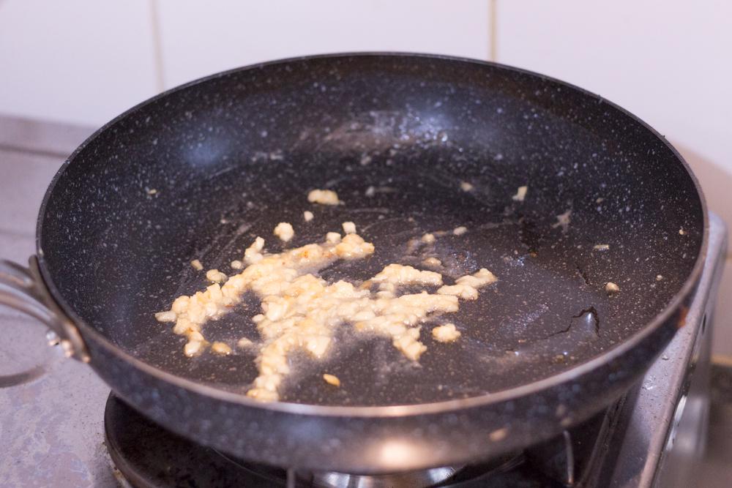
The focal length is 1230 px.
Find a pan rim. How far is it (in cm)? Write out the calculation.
Position in the image: (379, 410)
Edge pixels: (41, 271), (697, 276)
Span in the image = sqrt((697 - 41)^2 + (276 - 271)^2) = 656 px
Physical span: about 27.5 cm
Distance from the camera = focal length * physical span / span in the image = 1230 * 27.5 / 656 = 51.6 cm
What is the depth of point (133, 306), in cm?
67.5
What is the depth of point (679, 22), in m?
0.730
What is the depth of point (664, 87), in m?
0.753
